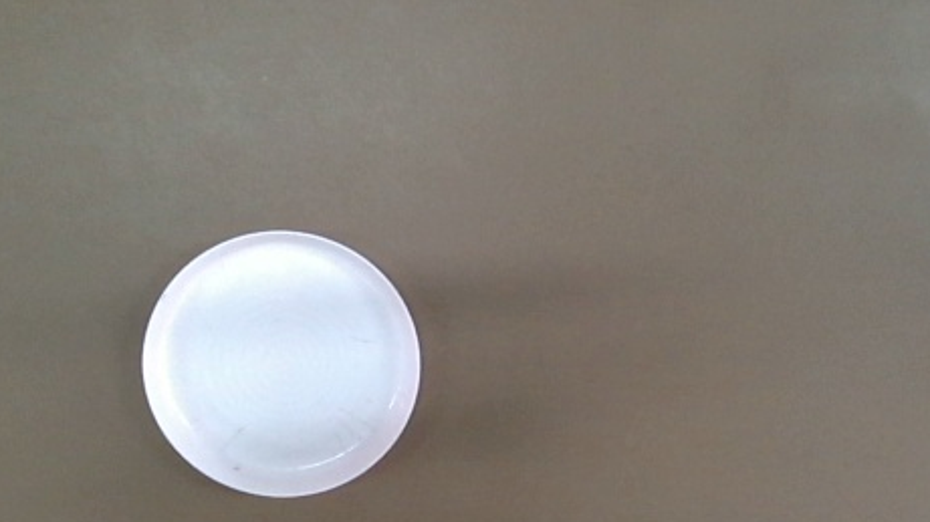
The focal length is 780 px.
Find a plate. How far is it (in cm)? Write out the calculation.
Pixel: (281, 365)
Opposite edges: (144, 364), (418, 364)
Apparent span = 418 - 144 = 274 px
Actual span ≈ 18.4 cm
Distance = focal length · actual span / apparent span = 780 · 18.4 / 274 = 52.4 cm
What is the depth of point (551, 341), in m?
0.570
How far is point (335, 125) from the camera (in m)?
0.515
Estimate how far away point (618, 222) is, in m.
0.558
